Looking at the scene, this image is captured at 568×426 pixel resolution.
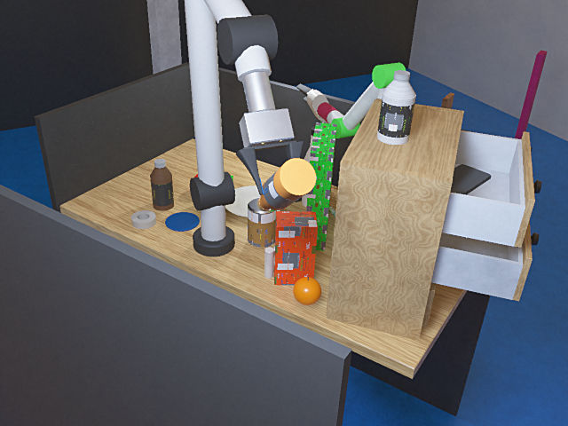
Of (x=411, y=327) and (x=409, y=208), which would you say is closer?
(x=409, y=208)

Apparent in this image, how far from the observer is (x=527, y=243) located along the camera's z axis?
3.694ft

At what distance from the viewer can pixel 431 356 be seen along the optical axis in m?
1.998

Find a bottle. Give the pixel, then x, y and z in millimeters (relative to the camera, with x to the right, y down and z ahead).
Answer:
(397, 110), at (217, -196, 1123)

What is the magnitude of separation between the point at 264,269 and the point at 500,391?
49.59 inches

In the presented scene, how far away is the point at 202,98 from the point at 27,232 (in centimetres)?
47.4

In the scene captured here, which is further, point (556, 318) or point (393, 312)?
point (556, 318)

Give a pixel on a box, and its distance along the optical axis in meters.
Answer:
(323, 177), 1.386 meters

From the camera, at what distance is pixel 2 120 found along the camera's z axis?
3914 mm

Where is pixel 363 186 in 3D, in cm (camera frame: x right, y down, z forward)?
(14.8, -4.9, 109.1)

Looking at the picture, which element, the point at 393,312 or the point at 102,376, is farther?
the point at 393,312

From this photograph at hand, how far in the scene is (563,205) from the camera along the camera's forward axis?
3349mm

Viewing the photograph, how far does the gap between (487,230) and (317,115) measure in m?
0.744

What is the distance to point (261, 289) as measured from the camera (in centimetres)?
135.5

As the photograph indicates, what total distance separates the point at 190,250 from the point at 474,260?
27.41 inches

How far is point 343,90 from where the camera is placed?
484.3cm

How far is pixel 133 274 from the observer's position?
0.878 metres

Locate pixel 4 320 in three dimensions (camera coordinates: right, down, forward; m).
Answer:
(-0.584, 0.226, 1.228)

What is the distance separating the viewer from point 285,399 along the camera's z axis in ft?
2.630
